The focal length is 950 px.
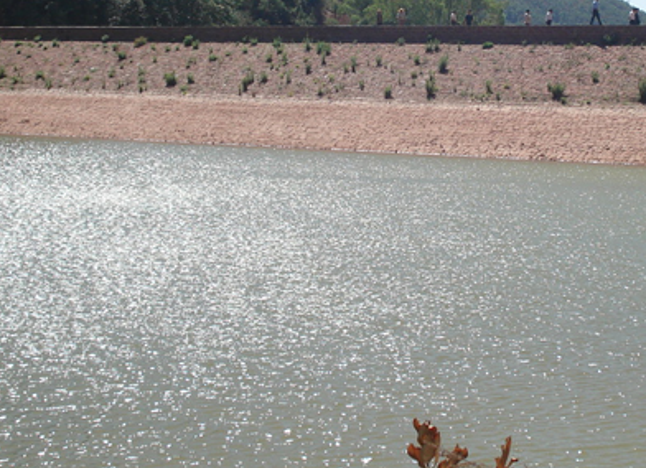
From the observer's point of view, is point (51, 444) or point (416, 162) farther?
point (416, 162)

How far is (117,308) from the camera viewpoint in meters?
14.8

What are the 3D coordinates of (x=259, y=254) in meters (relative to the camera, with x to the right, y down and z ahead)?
(-1.28, 0.41, 19.09)

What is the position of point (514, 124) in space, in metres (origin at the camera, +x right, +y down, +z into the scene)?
(7.96, -4.57, 40.01)

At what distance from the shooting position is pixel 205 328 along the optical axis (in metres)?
13.9

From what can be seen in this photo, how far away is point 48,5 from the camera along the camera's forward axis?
6292 cm

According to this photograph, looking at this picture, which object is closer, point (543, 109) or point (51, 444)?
point (51, 444)

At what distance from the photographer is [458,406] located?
11.2 m

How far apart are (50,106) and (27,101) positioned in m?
1.48

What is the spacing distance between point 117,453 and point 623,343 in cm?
778

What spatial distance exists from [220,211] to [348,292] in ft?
27.0

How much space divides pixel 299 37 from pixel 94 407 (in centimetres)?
4383

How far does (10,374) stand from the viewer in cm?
1159

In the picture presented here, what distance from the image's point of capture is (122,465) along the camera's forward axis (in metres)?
9.24

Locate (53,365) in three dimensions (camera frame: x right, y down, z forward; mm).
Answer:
(-3447, 1680, 12019)

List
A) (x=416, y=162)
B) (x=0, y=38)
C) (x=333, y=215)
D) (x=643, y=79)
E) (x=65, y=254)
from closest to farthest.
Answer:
(x=65, y=254) → (x=333, y=215) → (x=416, y=162) → (x=643, y=79) → (x=0, y=38)

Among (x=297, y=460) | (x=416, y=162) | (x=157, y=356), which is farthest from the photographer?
(x=416, y=162)

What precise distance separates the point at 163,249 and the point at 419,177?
14.0 m

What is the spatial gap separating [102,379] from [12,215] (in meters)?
12.2

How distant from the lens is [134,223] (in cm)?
2206

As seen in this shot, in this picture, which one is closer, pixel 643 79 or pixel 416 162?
pixel 416 162

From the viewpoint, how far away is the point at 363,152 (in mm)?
38458

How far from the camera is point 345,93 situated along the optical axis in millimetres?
44352
